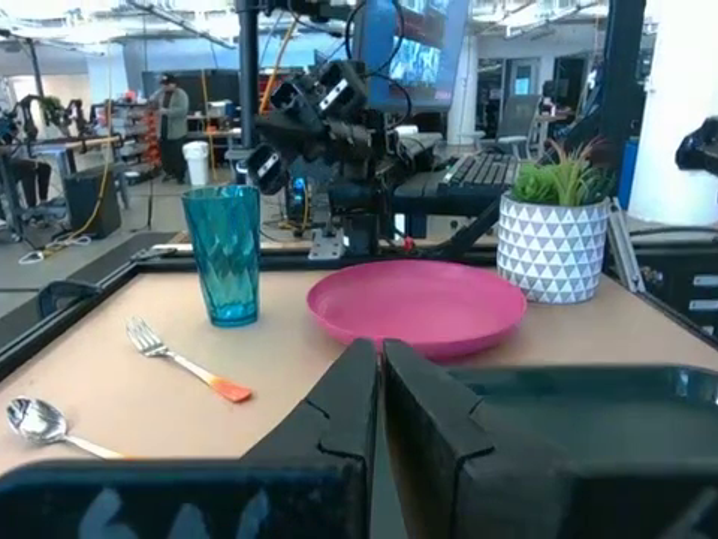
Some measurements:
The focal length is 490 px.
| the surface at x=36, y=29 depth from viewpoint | 4.77 m. |
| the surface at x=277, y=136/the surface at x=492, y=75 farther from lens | The surface at x=492, y=75. |
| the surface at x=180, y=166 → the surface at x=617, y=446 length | 5.62 m. |
